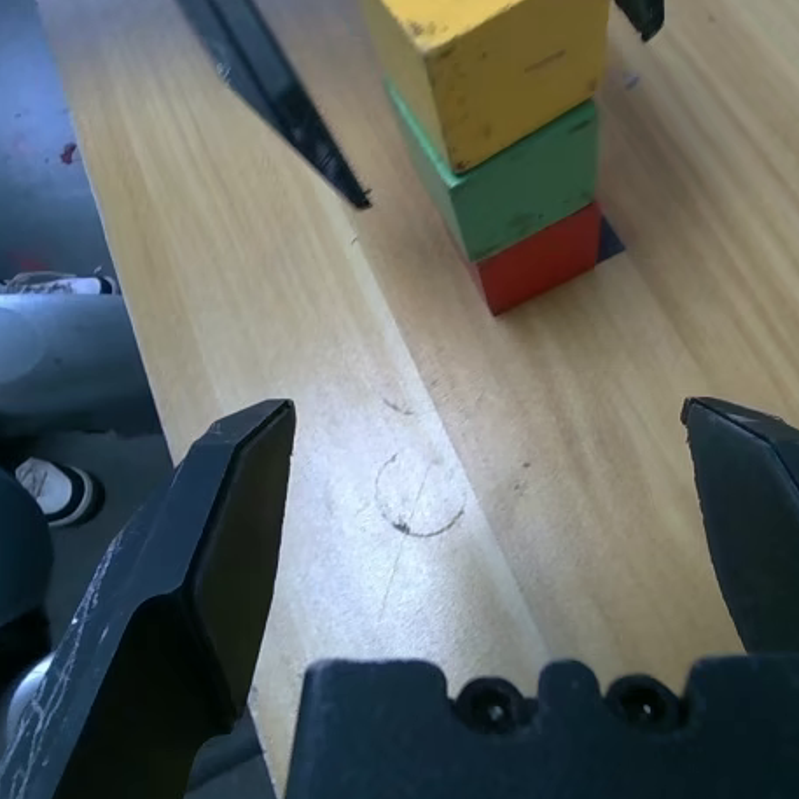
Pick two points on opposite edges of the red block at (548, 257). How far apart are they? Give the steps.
Physical size ≈ 3.9 cm
Edges: (484, 291), (599, 231)
Size in the image = √((599 - 484)² + (291 - 231)²) = 130 px
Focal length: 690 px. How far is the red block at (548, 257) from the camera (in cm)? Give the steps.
Distance from the camera = focal length · physical size / size in the image = 690 · 3.9 / 130 = 20.7 cm
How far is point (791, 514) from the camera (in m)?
0.088
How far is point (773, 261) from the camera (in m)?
0.219
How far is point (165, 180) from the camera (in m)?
0.274
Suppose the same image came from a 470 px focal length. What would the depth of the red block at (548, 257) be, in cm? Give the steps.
Distance from the camera = focal length · physical size / size in the image = 470 · 3.9 / 130 = 14.1 cm
